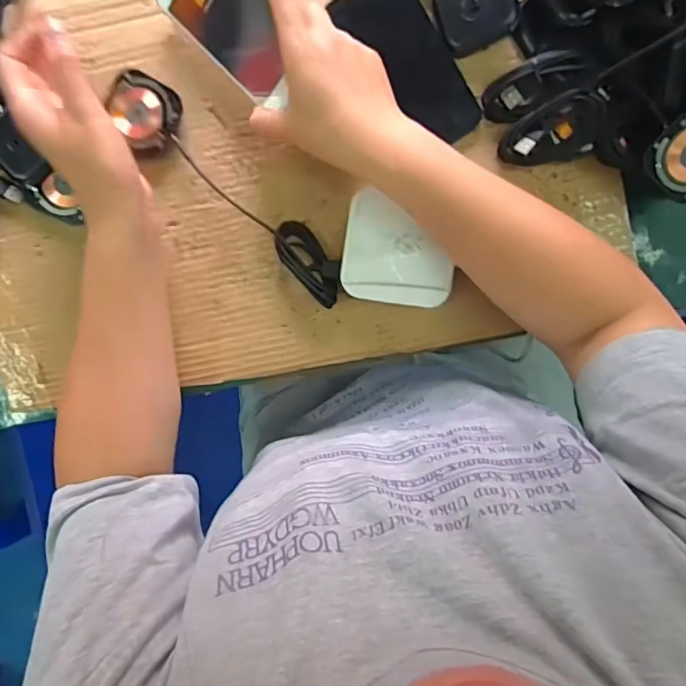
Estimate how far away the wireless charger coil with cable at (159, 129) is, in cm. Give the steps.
Edges: (113, 79), (334, 304)
True size ≈ 25.4 cm
Size in the image = sqrt((334 - 113)^2 + (304 - 79)^2) = 315 px
Focal length ≈ 480 px
Distance from the camera = focal length * true size / size in the image = 480 * 25.4 / 315 = 38.7 cm
